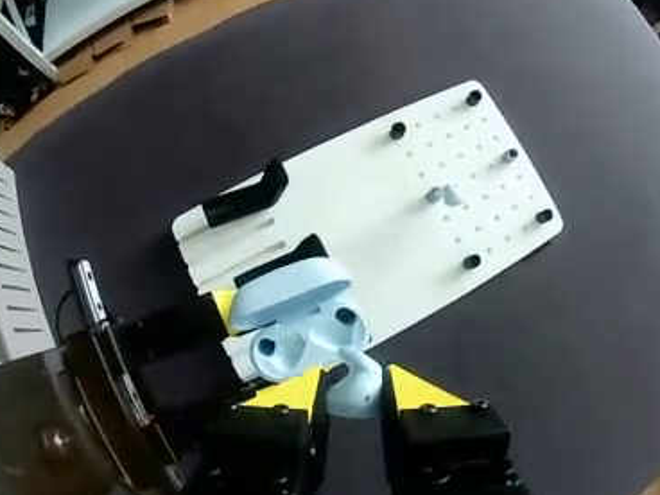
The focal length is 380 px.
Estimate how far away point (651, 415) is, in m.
0.290
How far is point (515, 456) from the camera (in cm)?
27.6
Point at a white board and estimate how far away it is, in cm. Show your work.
Pixel: (359, 189)
Edge pixels: (324, 144), (415, 324)
Apparent span = sqrt((415 - 324)^2 + (324 - 144)^2) = 202 px
Actual span ≈ 15.9 cm
Depth = focal length * actual span / apparent span = 380 * 15.9 / 202 = 29.9 cm
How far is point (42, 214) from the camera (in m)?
0.274
